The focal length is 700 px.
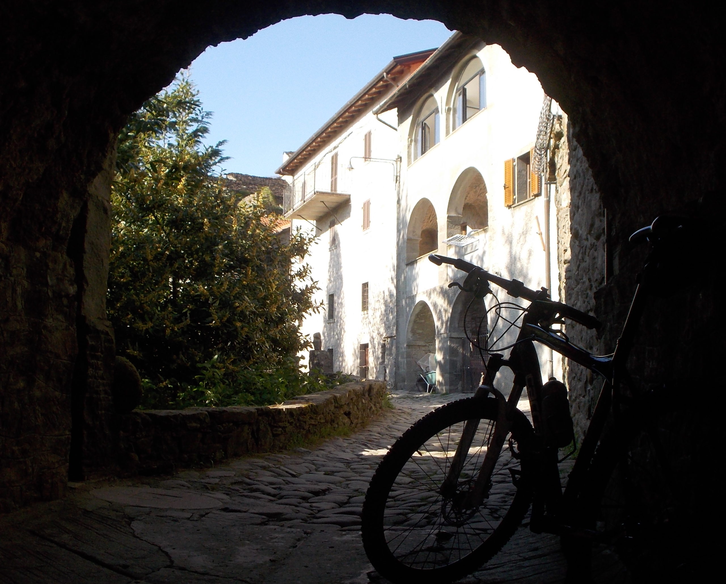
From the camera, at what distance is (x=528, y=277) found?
14898 mm

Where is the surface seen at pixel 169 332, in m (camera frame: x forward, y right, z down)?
(7.88, -2.19, 0.46)

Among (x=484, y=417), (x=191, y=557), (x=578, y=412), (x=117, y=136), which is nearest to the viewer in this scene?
(x=484, y=417)

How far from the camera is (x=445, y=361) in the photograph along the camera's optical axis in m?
18.8

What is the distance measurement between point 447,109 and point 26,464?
1680 centimetres

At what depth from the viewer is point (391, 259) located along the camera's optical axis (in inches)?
880

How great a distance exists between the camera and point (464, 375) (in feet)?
62.0

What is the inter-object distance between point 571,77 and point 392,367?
19.4 meters

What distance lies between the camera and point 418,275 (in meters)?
20.6

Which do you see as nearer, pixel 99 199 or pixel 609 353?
pixel 609 353

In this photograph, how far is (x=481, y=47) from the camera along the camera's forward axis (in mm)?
17000

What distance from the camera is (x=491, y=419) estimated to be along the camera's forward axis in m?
2.69

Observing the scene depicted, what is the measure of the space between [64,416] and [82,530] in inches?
34.5

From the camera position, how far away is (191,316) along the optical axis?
8.41 meters

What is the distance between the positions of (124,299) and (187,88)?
600 cm

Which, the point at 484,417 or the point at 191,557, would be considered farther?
the point at 191,557

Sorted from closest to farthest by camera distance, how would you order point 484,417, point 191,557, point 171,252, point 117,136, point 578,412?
point 484,417 < point 191,557 < point 117,136 < point 578,412 < point 171,252

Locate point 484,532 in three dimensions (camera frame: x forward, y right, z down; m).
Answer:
(2.73, 0.48, 0.94)

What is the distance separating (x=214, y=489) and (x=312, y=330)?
25.5m

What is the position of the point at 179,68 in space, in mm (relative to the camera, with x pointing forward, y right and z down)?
(3822, -1006, -1225)

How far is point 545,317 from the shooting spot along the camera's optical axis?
271 centimetres

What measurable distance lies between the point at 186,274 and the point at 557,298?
7.94m
